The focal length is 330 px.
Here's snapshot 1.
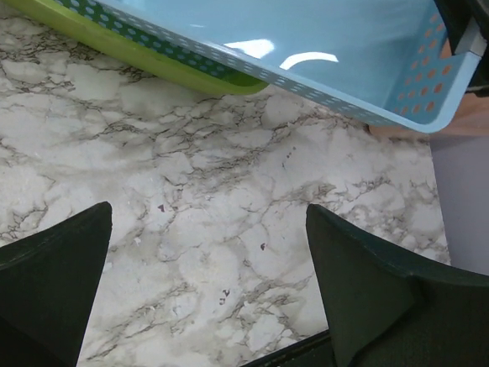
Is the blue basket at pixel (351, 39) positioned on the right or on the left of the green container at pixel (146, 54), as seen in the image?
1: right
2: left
1: right
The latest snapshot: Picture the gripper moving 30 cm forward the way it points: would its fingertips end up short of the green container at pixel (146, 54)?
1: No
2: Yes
1: No
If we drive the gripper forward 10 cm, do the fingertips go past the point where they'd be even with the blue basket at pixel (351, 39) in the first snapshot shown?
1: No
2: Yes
1: No
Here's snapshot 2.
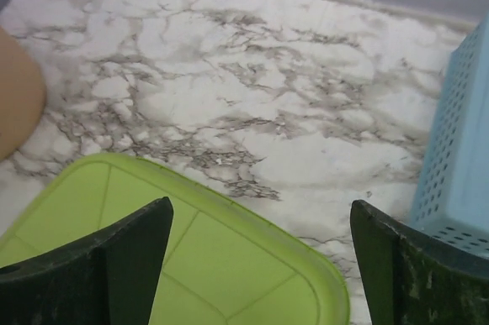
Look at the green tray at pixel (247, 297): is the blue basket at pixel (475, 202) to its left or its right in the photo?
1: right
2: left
1: right
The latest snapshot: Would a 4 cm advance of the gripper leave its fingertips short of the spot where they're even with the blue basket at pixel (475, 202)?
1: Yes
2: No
1: Yes
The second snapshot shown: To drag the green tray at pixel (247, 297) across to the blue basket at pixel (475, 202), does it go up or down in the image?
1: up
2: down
1: up
